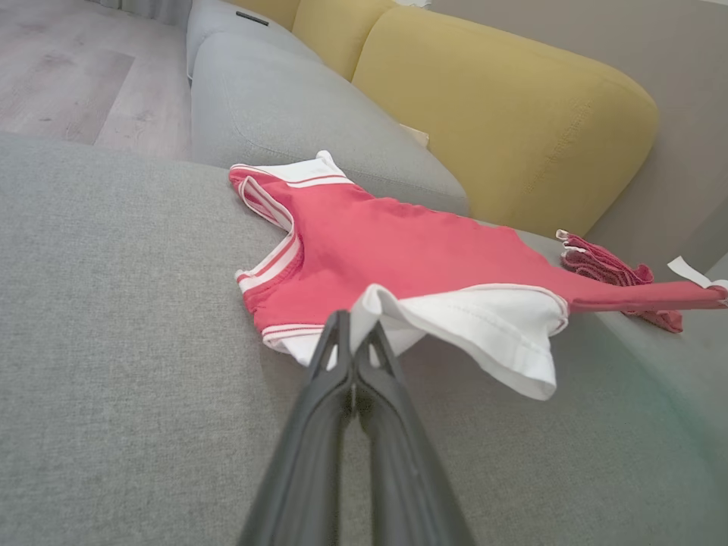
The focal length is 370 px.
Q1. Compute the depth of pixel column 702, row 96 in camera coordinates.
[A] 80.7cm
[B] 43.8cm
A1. [A] 80.7cm

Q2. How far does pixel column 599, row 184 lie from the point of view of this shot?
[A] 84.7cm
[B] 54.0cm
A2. [A] 84.7cm

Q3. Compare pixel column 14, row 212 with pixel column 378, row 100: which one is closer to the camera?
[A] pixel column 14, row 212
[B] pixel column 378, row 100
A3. [A] pixel column 14, row 212

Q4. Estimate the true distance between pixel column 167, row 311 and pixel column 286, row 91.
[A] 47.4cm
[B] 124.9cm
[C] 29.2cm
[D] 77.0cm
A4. [D] 77.0cm

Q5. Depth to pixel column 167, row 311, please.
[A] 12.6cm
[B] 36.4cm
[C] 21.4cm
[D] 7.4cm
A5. [C] 21.4cm

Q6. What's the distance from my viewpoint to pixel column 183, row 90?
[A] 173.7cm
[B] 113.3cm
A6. [A] 173.7cm

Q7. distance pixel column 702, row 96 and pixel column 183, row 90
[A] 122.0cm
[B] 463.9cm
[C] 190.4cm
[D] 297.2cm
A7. [C] 190.4cm

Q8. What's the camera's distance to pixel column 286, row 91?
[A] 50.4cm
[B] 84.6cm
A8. [B] 84.6cm

